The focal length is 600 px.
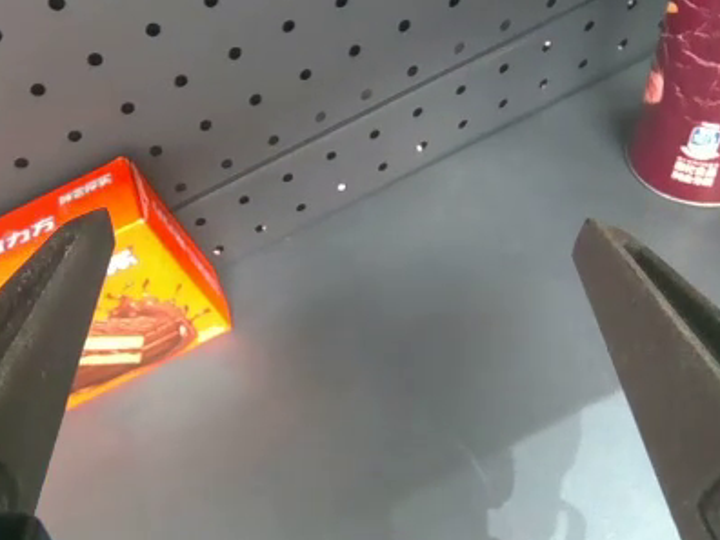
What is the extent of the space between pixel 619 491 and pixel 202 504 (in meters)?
0.17

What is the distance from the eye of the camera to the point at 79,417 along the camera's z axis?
0.29 metres

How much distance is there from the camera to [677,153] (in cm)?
28.2

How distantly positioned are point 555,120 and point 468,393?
0.558 feet

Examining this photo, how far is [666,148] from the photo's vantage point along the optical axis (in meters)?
0.28

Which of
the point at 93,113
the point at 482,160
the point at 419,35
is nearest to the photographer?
the point at 93,113

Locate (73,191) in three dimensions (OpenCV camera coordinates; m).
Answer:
(-0.119, -0.033, 0.237)

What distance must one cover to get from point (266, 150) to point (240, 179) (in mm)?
19

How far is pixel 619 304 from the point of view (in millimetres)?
115

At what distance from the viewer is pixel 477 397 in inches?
10.58

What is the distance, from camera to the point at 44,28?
0.651ft

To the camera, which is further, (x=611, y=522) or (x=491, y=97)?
(x=491, y=97)

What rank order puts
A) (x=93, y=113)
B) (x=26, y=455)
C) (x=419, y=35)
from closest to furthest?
(x=26, y=455) → (x=93, y=113) → (x=419, y=35)

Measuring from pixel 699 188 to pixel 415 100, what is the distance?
0.450 feet

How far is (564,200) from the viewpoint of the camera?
0.32 metres

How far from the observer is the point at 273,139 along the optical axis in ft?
0.93

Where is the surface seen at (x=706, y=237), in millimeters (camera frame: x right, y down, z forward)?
(160, -15, 294)

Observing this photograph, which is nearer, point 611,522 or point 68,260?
point 68,260

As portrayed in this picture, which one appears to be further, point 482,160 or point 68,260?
point 482,160

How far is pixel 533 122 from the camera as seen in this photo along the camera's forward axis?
1.145 ft

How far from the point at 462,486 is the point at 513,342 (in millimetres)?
69

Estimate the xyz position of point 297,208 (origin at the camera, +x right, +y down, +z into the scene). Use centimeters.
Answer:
(-3.4, -3.4, 32.1)

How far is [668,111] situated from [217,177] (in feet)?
0.67
